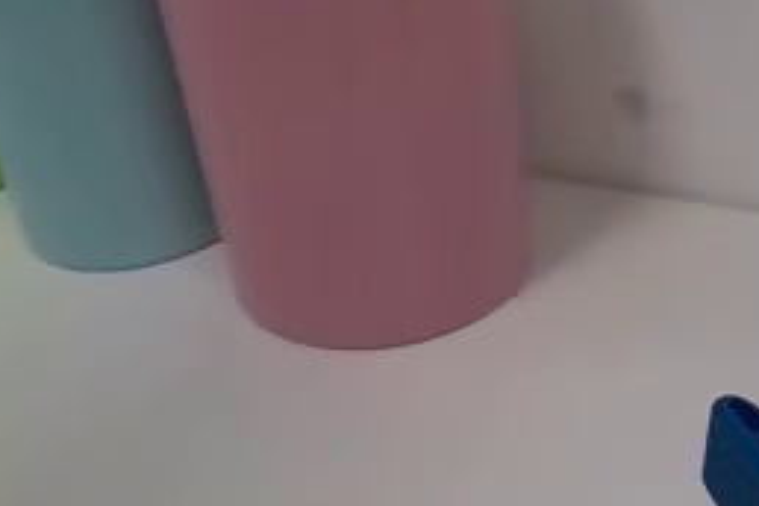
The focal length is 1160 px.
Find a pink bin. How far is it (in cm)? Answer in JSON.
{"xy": [339, 27], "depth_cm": 45.0}
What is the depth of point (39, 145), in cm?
59.2
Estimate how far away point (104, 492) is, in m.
0.464
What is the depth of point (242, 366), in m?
0.523
